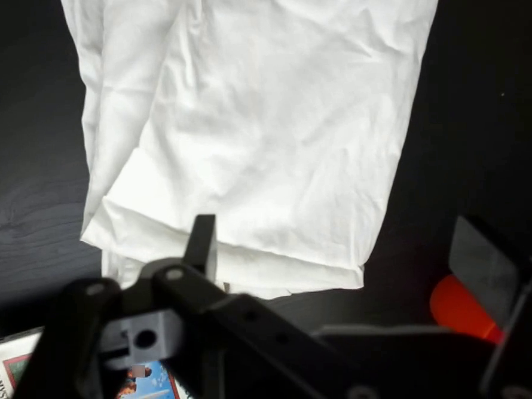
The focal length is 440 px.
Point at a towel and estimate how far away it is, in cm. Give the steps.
Pixel: (250, 63)
Edge pixels: (84, 133), (406, 133)
Apparent size = 406 - 84 = 322 px
Physical size: about 24.6 cm
Depth = focal length * physical size / apparent size = 440 * 24.6 / 322 = 33.6 cm
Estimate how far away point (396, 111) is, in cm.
34.3
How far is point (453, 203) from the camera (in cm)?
39.6
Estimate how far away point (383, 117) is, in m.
0.341
